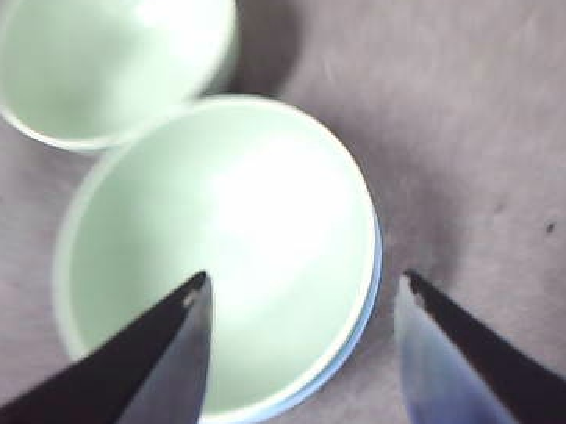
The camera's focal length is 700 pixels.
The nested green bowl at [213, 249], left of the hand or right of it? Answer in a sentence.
That's left.

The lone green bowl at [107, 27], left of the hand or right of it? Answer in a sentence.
That's left.

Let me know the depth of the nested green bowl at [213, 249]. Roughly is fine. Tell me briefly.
Roughly 14 in.

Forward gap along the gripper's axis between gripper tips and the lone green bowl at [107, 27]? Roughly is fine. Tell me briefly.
Still 12 in.

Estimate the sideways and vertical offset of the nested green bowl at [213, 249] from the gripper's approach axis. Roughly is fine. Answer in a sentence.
Move the gripper 2 in left and 4 in down.

